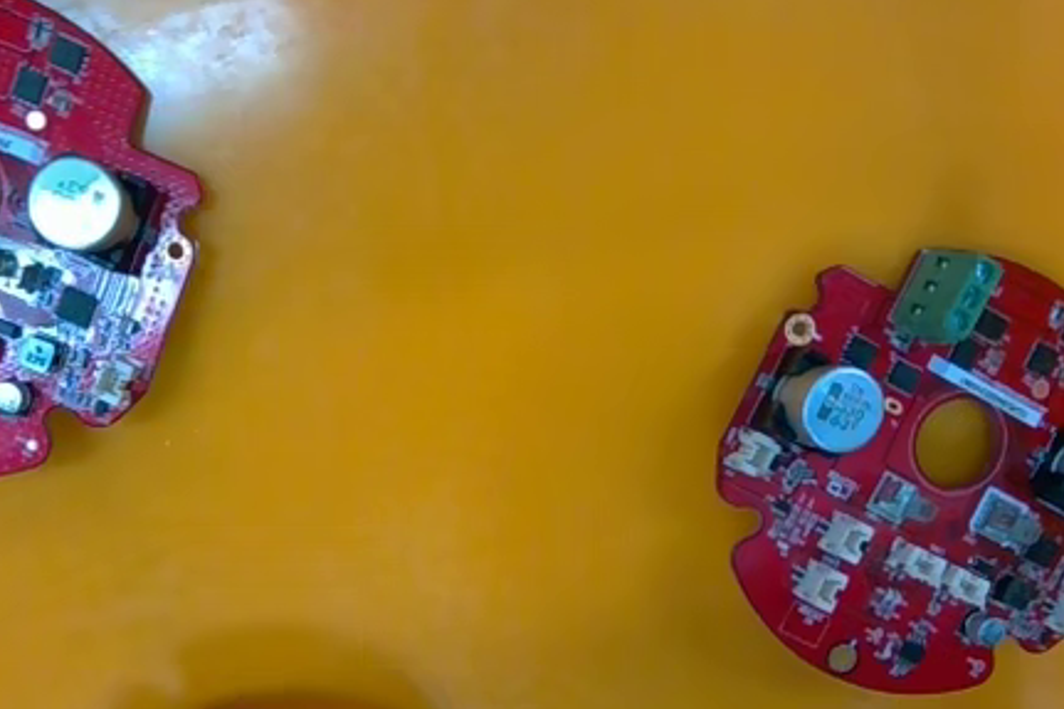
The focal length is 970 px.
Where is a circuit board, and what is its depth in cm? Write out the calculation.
Position in the image: (80, 272)
Opposite edges: (44, 8), (44, 458)
Span in pixels = 458 - 8 = 450 px
Actual span ≈ 8.1 cm
Distance = focal length · actual span / span in pixels = 970 · 8.1 / 450 = 17.5 cm
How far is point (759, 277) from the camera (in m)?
0.19
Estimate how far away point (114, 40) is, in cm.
17.5
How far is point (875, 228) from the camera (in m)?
0.19
